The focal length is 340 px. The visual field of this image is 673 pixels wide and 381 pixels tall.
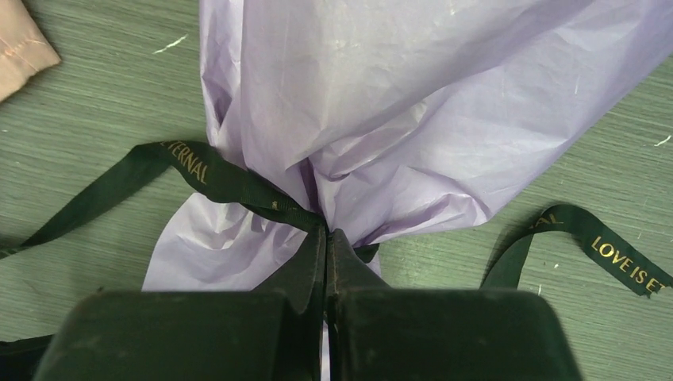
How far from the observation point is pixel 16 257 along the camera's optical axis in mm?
240

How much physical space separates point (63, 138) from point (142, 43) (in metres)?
0.084

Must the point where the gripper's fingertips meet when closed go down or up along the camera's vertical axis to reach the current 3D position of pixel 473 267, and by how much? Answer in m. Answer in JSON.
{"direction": "down", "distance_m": 0.035}

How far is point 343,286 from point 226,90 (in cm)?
13.8

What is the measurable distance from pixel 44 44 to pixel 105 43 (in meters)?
0.034

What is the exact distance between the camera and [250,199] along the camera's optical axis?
0.160m

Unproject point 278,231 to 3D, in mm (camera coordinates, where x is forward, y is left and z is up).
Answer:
(188, 30, -20)

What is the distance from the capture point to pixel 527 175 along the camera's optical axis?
0.154 m

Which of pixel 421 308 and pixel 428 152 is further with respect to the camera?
pixel 428 152

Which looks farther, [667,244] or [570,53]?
[667,244]

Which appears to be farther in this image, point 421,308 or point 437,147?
point 437,147

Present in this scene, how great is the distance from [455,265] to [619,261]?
120mm

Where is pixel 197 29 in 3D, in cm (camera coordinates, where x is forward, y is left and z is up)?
(22.0, 8.7, 10.7)

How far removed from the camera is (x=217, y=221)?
18.6 centimetres

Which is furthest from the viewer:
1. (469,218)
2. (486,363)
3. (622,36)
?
(469,218)

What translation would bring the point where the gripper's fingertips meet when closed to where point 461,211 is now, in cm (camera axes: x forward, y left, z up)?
(1.8, -6.6, 1.0)

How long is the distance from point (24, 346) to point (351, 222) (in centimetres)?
20.3

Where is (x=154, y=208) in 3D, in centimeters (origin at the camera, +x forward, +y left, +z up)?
(23.7, 12.3, -0.9)

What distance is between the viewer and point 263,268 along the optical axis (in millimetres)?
196

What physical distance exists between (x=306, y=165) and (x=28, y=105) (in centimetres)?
21.0

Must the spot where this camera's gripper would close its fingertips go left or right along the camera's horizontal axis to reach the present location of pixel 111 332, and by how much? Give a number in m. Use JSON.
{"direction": "left", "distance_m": 0.018}

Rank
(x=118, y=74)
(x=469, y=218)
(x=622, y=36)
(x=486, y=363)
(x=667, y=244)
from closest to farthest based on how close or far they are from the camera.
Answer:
(x=486, y=363), (x=622, y=36), (x=469, y=218), (x=118, y=74), (x=667, y=244)

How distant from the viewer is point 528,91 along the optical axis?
0.140m

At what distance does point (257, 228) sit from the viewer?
0.186 metres

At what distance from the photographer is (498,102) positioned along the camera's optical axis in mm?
144

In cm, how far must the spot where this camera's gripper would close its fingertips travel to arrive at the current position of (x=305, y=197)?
2.0

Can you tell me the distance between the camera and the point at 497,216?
240 mm
